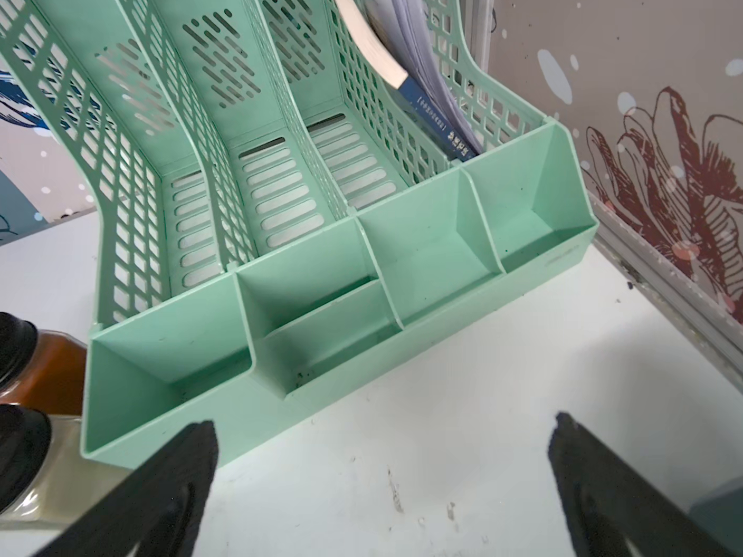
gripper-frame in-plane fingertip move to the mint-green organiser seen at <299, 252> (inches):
left 2.1, down 0.9
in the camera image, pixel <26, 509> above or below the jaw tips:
below
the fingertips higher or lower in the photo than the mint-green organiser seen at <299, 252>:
lower
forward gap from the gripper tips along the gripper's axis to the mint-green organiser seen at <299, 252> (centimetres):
14.0
